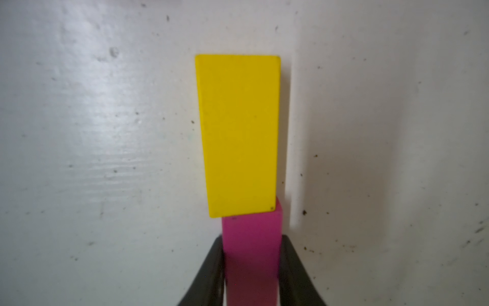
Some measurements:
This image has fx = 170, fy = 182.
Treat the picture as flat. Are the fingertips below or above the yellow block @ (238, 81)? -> Below
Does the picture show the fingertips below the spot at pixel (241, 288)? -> No
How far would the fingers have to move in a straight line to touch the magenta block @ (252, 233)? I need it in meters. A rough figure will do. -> 0.02 meters
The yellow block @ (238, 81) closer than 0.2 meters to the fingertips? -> Yes
